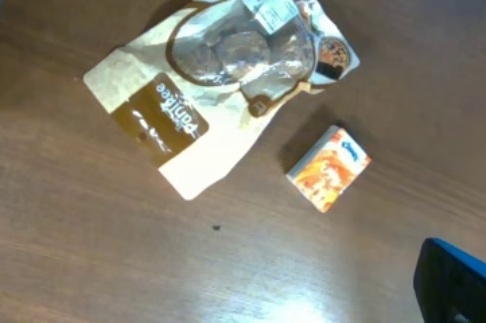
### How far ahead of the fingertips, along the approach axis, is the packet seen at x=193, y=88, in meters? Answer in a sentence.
The along-axis distance from the fingertips to the packet seen at x=193, y=88 works out to 0.305 meters.

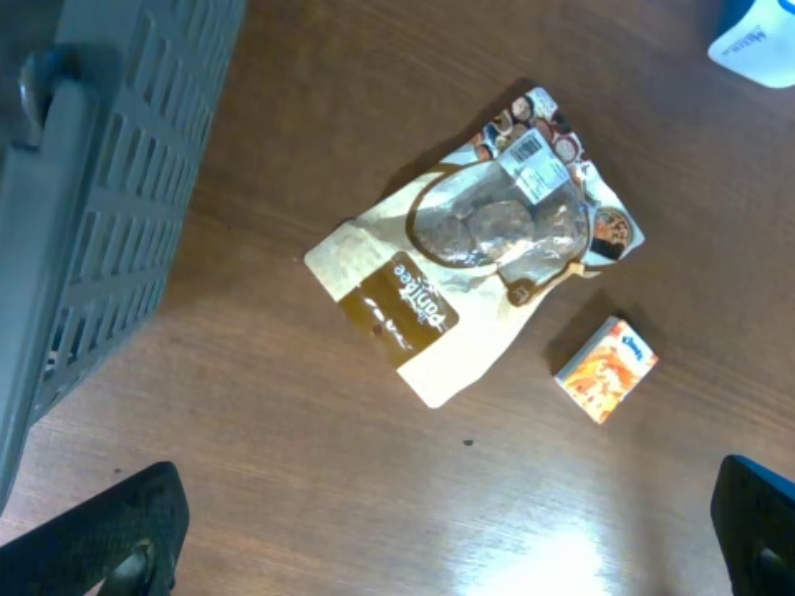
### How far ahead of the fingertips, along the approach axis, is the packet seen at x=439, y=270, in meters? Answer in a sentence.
The along-axis distance from the fingertips to the packet seen at x=439, y=270 works out to 0.305 meters.

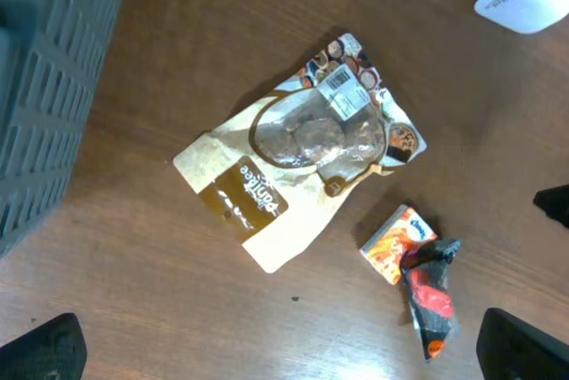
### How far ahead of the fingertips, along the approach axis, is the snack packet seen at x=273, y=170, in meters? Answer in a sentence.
The along-axis distance from the fingertips to the snack packet seen at x=273, y=170 works out to 0.305 meters.

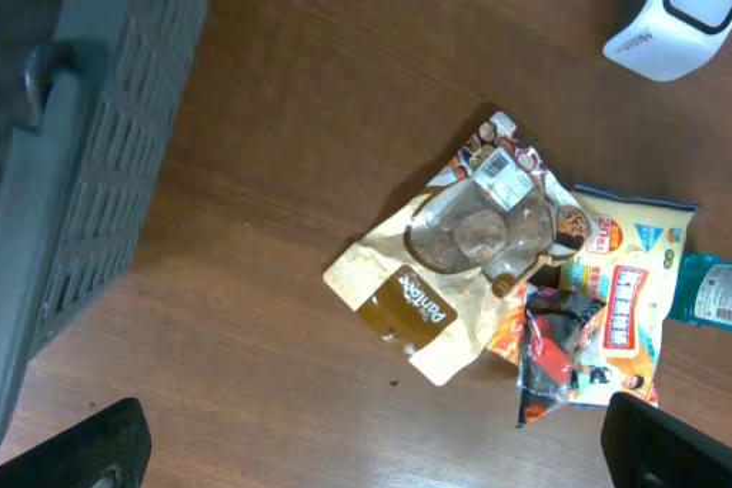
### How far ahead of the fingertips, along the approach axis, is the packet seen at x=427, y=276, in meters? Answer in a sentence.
The along-axis distance from the fingertips to the packet seen at x=427, y=276 works out to 0.297 meters.

